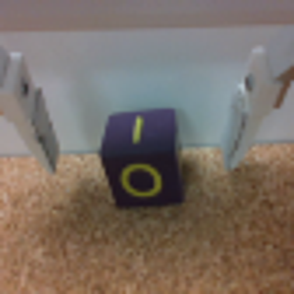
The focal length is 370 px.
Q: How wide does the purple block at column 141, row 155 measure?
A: 1.3 inches
